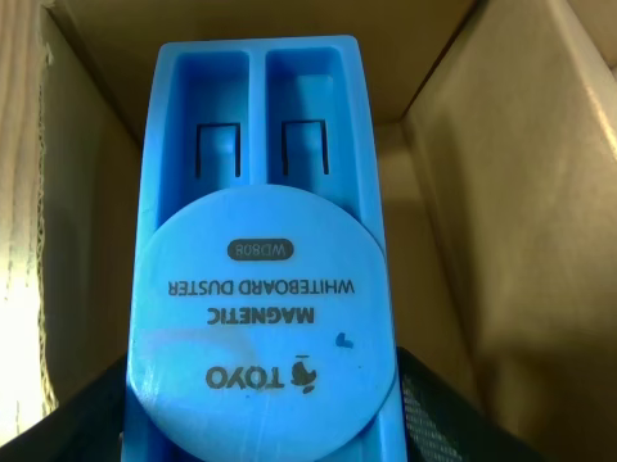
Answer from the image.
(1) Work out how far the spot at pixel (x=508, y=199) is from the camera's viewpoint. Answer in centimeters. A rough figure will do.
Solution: Around 15cm.
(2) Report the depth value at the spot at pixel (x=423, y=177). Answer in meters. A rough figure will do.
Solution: Around 0.21m.
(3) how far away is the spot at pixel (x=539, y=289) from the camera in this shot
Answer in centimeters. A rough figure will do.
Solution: Around 14cm.
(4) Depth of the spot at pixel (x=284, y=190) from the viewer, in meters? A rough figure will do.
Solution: Around 0.08m.
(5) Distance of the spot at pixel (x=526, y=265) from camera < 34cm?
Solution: Yes.
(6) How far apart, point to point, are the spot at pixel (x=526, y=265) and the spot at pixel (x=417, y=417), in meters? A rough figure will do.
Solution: Around 0.09m.
